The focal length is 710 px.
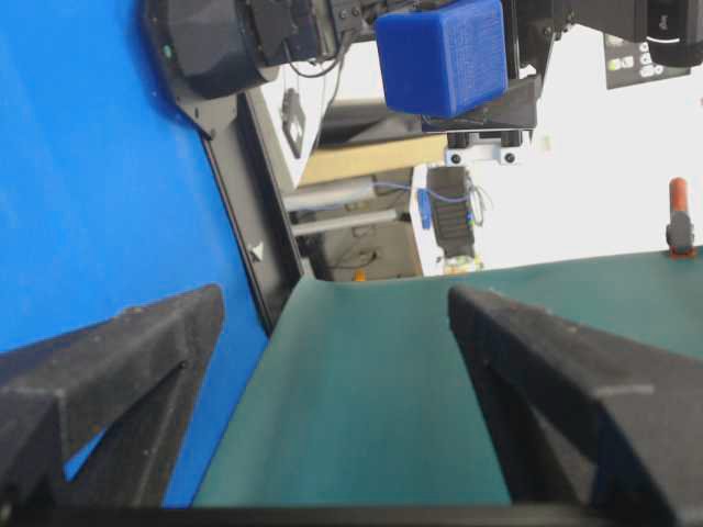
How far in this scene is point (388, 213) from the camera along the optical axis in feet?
8.81

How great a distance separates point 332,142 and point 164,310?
2770 mm

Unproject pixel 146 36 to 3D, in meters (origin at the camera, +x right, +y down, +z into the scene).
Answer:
(-0.191, -0.226, 0.682)

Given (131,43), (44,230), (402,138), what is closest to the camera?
(44,230)

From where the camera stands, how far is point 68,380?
0.299 feet

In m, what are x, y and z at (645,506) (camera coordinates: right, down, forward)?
(0.034, 0.026, 0.081)

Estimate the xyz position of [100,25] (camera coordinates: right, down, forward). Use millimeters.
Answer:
(-210, -212, 610)

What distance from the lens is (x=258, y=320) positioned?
0.88 m

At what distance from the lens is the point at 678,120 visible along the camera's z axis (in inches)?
119.65

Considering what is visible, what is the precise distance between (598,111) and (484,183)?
22.21 inches

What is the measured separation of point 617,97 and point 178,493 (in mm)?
2889

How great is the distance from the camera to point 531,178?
319.6 centimetres

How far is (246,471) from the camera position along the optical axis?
68.7 centimetres

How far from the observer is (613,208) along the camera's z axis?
3.19m

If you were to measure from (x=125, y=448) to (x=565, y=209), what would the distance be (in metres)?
3.28

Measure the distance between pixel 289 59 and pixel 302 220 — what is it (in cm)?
237.3

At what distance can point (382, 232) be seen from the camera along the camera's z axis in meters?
3.30

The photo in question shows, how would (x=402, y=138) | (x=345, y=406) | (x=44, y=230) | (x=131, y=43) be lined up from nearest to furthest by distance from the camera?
(x=44, y=230)
(x=131, y=43)
(x=345, y=406)
(x=402, y=138)

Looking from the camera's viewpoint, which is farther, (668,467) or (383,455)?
(383,455)

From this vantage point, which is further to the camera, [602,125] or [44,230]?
[602,125]

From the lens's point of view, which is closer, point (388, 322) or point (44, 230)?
point (44, 230)

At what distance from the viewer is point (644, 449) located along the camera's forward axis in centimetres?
8.0

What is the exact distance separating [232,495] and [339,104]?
230.2 centimetres
